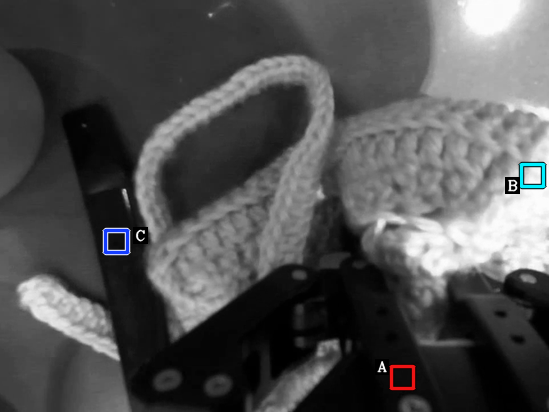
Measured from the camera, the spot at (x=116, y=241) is 17.1 centimeters away.
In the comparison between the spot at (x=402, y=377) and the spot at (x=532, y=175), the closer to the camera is the spot at (x=402, y=377).
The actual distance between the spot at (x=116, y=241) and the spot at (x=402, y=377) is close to 13.1 centimeters.
